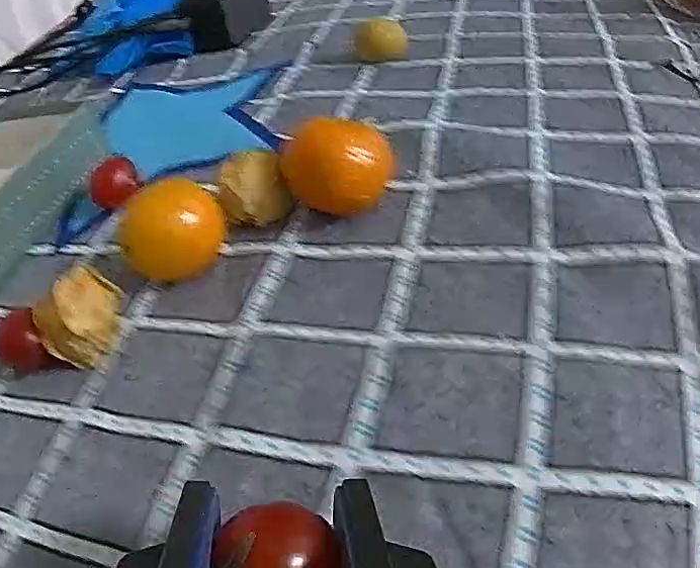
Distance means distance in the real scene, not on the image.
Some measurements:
Work out how far pixel (344,527) is from pixel (619,186).
Answer:
about 16.5 centimetres
How far is pixel (344,527) from me, looking through this camera?
Answer:
about 10.1 centimetres
Who's closer to the camera, pixel (3,233) or pixel (152,152)?
Answer:
pixel (3,233)
